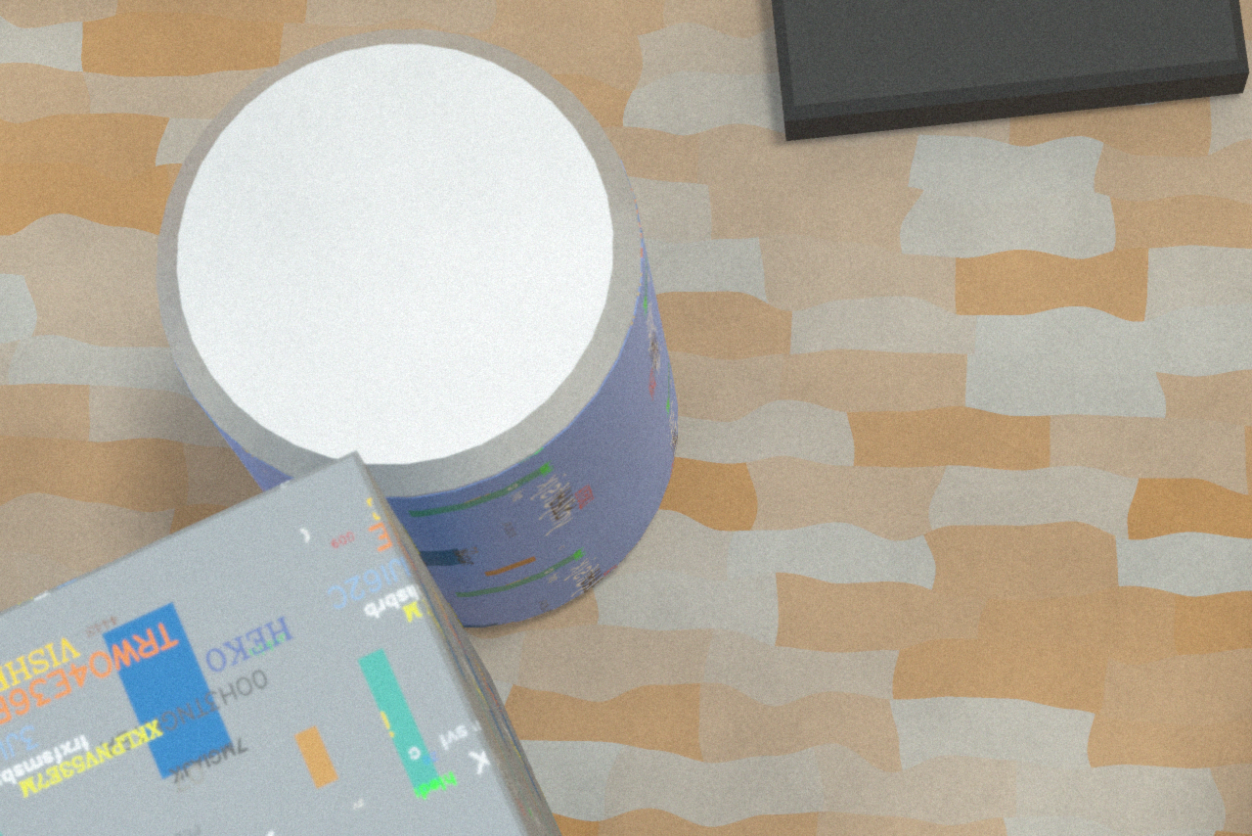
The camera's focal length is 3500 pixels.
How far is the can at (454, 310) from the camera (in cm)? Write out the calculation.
Actual span ≈ 7.3 cm
Opposite edges: (244, 465), (629, 182)
Span in pixels = √((629 − 244)² + (465 − 182)²) = 478 px
Depth = focal length × actual span / span in pixels = 3500 × 7.3 / 478 = 53.5 cm
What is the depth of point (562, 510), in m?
0.560
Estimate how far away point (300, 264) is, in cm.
52.6
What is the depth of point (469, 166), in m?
0.528
